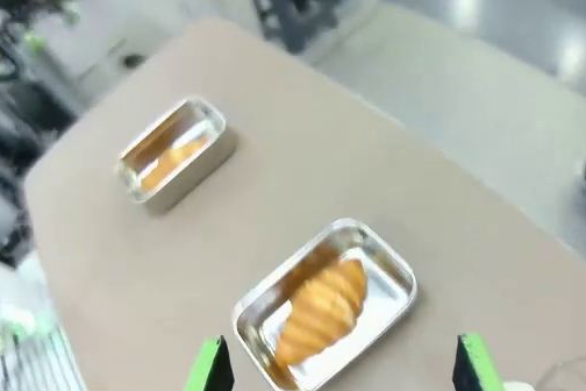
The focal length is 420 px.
How long is the croissant at (327, 304) at its longest point? I need it in centimeters. 11.6 cm
Checking: how far is the croissant at (327, 304) from my camera right now? I need it in centimeters. 43.3 cm
From where this photo was taken, how far away is the container at (259, 314)? I need it in centimeters. 49.1 cm
